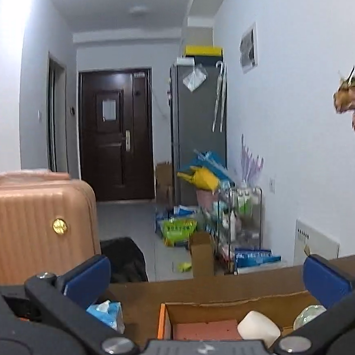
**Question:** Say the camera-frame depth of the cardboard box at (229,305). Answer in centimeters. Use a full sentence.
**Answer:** The camera sees the cardboard box at (229,305) at a depth of 42.8 cm.

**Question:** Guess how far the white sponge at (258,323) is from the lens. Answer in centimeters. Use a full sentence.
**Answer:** The white sponge at (258,323) lies at roughly 39.1 cm from the camera.

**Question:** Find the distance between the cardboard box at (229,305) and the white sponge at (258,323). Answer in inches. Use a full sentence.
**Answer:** As the crow flies, the cardboard box at (229,305) to the white sponge at (258,323) is 2.2 in.

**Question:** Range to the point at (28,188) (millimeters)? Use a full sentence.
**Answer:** The point at (28,188) has a depth from the camera of 486 mm.

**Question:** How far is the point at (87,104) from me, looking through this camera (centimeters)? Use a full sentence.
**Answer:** The camera is separated from the point at (87,104) by 462.9 cm.

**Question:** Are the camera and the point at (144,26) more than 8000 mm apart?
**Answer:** No

